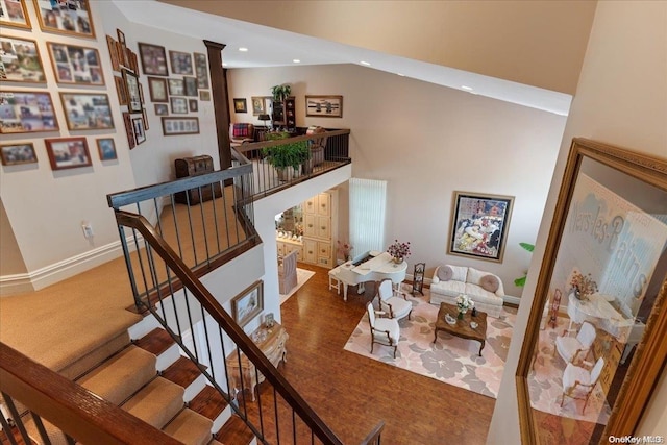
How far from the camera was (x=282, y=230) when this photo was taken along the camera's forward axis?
30.0ft

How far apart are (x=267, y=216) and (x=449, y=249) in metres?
4.77

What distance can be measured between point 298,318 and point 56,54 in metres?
5.48

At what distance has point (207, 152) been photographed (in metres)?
5.34

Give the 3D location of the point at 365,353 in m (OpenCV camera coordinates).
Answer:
(0.57, 2.37, 5.64)

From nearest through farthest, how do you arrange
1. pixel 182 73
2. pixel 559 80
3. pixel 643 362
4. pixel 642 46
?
pixel 643 362 < pixel 642 46 < pixel 559 80 < pixel 182 73

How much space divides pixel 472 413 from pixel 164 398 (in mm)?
4354

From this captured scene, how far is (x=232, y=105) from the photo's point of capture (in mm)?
9102

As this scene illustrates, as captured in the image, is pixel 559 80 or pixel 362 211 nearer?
pixel 559 80

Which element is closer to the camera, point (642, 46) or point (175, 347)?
point (642, 46)

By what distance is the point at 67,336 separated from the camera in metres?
2.09

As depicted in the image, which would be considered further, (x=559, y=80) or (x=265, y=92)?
(x=265, y=92)

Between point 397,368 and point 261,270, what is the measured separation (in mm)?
3201

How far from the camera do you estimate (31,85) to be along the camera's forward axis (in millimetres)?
2447

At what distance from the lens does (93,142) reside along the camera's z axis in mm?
2871

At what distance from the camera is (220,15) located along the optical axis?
264 centimetres

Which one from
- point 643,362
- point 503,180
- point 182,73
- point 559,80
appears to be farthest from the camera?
point 503,180

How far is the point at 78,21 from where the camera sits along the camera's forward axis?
2.67m

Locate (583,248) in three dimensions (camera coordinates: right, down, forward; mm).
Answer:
(999, 104, 1252)

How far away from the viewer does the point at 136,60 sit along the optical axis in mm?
3979

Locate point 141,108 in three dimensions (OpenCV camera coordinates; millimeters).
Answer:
(-2436, -1439, 3963)

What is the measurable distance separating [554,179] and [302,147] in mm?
4531

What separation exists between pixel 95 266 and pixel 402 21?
134 inches
